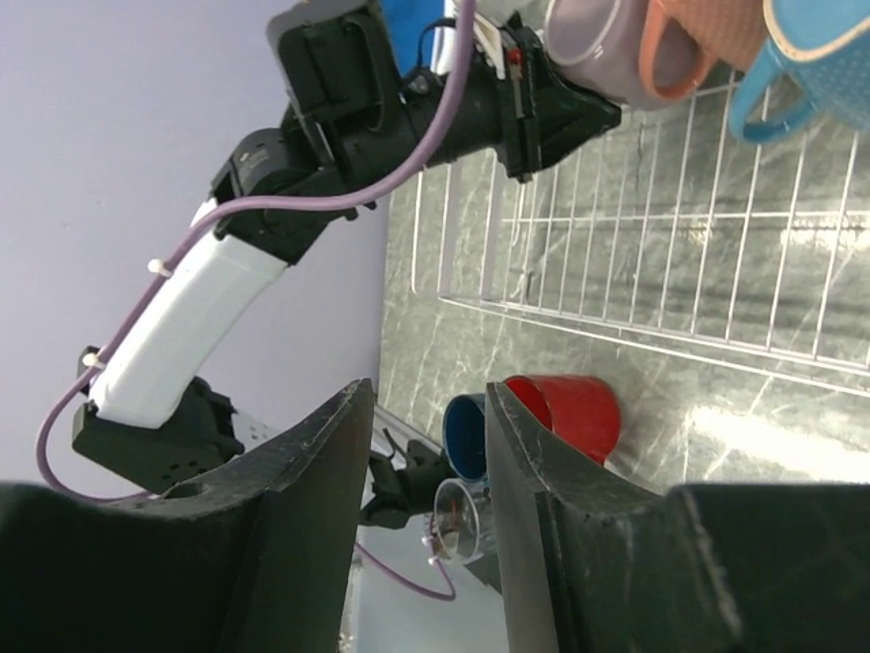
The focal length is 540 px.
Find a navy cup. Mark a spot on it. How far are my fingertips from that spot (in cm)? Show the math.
Where the fingertips would meet: at (426, 390), depth: about 14.9 cm
Navy cup: at (466, 436), depth: about 57.4 cm
Forward = object depth - fingertip depth = 57.4 - 14.9 = 42.5 cm
Right of the fingertips: about 2.9 cm
Down from the fingertips: about 10.2 cm
Distance = sqrt(forward^2 + right^2 + down^2) = sqrt(42.5^2 + 2.9^2 + 10.2^2) = 43.8 cm
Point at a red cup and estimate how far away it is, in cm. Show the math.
Location: (572, 408)
Edges: (533, 376), (618, 435)
Apparent size = sqrt((618 - 533)^2 + (435 - 376)^2) = 103 px
Physical size: about 9.4 cm
Distance = focal length * physical size / apparent size = 540 * 9.4 / 103 = 49.3 cm
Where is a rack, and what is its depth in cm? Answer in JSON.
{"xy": [654, 245], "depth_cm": 45.0}
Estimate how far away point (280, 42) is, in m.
0.286
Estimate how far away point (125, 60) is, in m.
0.721
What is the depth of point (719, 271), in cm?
40.1
